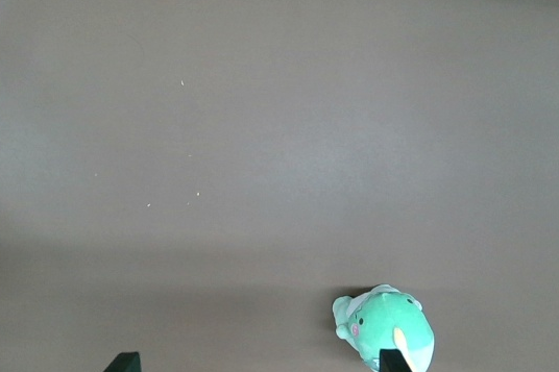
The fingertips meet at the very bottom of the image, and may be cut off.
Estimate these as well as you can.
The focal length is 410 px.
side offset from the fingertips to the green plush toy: right: 13cm
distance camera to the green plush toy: 49cm
